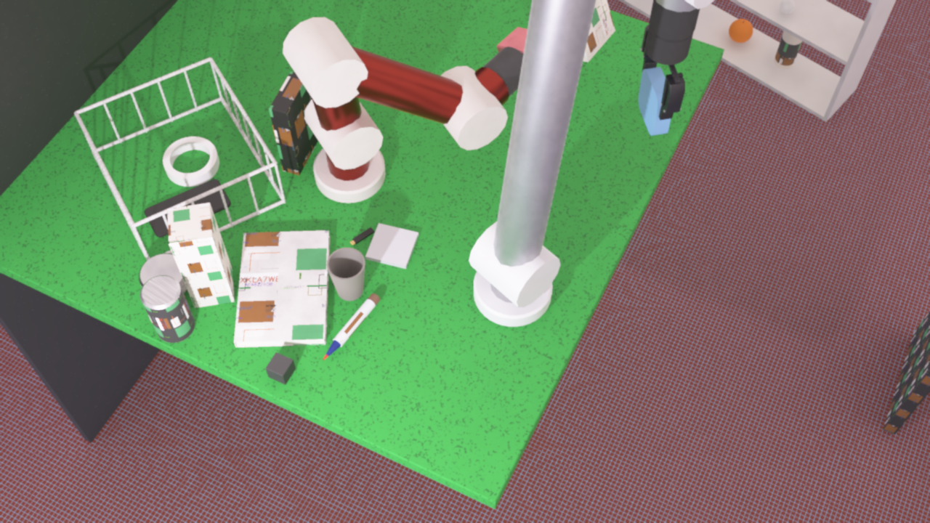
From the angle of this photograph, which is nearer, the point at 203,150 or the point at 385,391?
the point at 385,391

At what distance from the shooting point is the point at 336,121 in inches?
73.32

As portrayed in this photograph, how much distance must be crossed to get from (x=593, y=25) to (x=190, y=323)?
927mm

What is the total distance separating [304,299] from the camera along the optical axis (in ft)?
6.19

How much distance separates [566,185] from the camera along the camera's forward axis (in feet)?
6.71

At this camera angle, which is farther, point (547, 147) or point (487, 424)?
point (487, 424)

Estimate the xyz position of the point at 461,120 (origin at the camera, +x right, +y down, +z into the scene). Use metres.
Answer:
(-0.006, -0.243, 1.864)

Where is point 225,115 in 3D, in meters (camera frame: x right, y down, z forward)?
(-0.472, -0.287, 2.139)

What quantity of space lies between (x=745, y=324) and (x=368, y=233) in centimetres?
131.1

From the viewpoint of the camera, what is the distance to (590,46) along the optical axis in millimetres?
2065

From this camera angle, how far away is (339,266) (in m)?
1.89

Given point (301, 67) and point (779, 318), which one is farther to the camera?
point (779, 318)

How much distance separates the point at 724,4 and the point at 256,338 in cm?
228.7

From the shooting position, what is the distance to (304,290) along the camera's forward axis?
1.90 meters

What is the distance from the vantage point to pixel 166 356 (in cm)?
283.4

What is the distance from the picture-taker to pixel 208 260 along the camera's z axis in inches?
70.39

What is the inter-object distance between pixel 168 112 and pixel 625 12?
6.097ft
